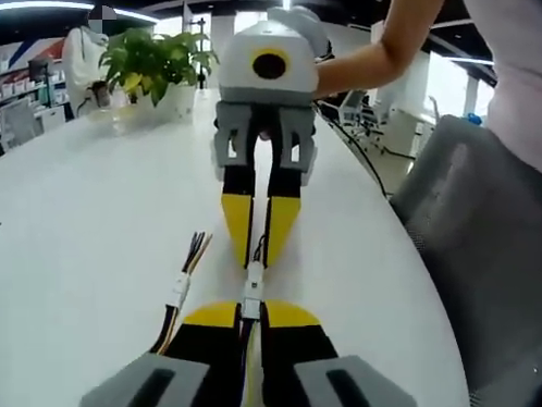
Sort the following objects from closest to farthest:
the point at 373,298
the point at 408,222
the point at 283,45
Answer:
the point at 283,45 < the point at 373,298 < the point at 408,222

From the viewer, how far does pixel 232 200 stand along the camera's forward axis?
15.2 cm

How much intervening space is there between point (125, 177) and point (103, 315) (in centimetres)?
25.8

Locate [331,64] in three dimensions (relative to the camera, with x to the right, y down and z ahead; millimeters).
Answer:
(92, -200, 281)

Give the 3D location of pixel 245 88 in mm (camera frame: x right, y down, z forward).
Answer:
(-18, -86, 156)

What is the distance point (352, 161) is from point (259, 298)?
419 millimetres

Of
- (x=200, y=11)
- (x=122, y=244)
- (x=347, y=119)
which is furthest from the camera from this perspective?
(x=200, y=11)

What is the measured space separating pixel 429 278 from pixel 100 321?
320mm

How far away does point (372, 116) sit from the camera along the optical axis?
323.2 cm

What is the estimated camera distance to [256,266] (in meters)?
0.149

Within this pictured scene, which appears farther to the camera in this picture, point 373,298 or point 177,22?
point 177,22

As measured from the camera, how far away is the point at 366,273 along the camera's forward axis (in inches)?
8.19

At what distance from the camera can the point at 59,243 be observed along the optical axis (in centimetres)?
18.0

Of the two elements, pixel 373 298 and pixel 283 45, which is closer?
pixel 283 45

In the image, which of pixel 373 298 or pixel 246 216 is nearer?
pixel 246 216

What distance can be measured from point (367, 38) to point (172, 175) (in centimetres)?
595.3

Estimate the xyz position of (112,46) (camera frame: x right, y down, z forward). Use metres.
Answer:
(-0.482, -0.488, 0.454)

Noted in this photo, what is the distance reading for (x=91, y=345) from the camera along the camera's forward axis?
0.107 meters

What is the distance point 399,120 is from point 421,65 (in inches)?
78.31

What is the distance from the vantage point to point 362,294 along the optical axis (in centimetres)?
18.6

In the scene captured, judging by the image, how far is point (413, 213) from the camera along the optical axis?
0.300 m

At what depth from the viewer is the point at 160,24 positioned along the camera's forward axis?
3.837m

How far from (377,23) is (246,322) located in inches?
226.90
